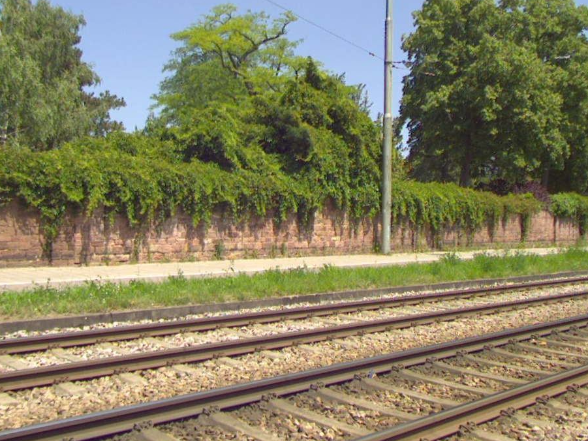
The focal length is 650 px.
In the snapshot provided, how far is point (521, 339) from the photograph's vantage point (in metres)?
9.06

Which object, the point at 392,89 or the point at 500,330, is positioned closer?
the point at 500,330

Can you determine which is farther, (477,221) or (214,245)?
(477,221)

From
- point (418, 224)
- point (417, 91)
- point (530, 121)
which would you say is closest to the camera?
point (418, 224)

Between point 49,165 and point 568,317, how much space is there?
10642mm

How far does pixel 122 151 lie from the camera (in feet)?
55.4

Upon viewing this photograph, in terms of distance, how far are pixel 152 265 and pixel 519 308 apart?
8106mm

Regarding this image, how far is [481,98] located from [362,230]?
16849 mm

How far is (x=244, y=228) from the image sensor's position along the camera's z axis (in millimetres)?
19059

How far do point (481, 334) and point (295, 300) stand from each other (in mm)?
3847

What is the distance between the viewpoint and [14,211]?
1366cm

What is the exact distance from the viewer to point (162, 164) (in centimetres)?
1658

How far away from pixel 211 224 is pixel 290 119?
4963 millimetres

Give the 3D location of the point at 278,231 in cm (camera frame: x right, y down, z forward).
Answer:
(-53, 34, 2018)

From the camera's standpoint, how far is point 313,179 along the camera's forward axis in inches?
819

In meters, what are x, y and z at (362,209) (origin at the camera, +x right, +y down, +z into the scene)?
(2.35, -0.36, 23.14)

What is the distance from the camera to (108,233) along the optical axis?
15399 mm

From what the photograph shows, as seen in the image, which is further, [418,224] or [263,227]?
[418,224]

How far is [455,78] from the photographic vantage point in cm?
3962

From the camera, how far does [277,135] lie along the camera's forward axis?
21470mm

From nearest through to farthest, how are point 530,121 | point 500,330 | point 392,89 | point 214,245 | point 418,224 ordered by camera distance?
point 500,330, point 214,245, point 392,89, point 418,224, point 530,121

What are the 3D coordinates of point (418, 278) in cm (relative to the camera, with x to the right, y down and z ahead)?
(272, 123, 1482)

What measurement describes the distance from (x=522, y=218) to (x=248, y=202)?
19.8m
